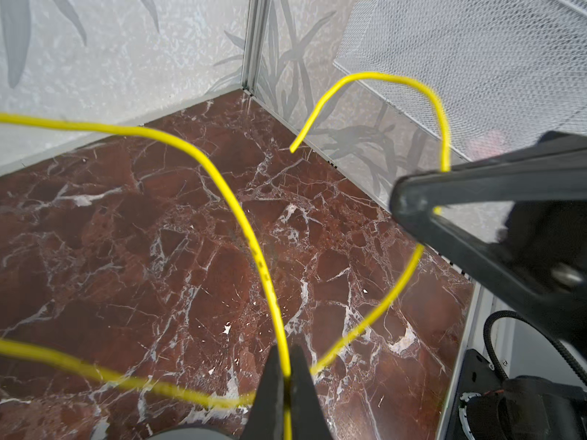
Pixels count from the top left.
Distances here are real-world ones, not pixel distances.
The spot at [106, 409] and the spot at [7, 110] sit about 16.5in from each other.
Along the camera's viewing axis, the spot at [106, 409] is 10.6in out.
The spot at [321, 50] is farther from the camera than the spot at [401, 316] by 4.4in.
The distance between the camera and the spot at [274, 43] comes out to 24.1in.
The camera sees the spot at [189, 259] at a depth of 15.0in.
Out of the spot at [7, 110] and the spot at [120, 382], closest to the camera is the spot at [120, 382].
